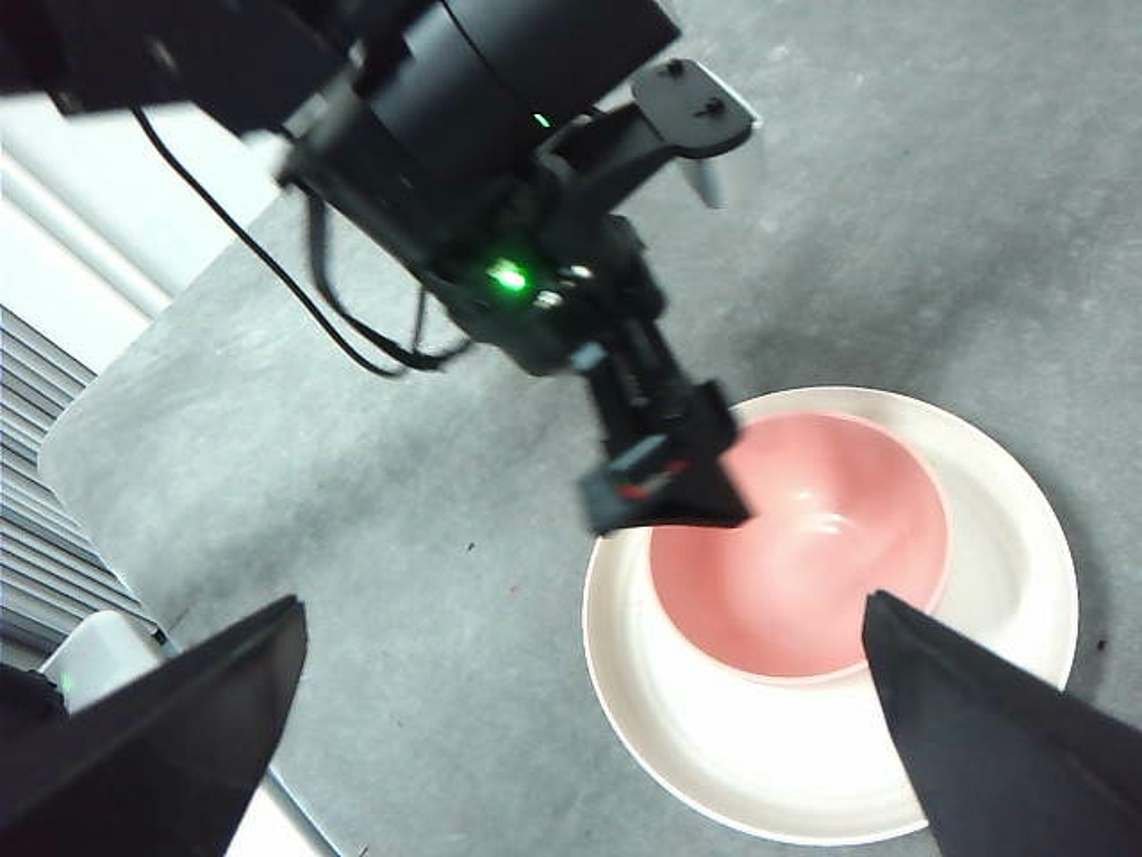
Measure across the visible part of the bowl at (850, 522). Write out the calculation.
True span ≈ 11.5 cm
Edge pixels: (714, 659), (904, 443)
Span in pixels = √((904 - 714)² + (659 - 443)²) = 288 px
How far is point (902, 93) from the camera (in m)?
0.52
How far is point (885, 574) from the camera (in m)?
0.34
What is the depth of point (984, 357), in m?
0.40
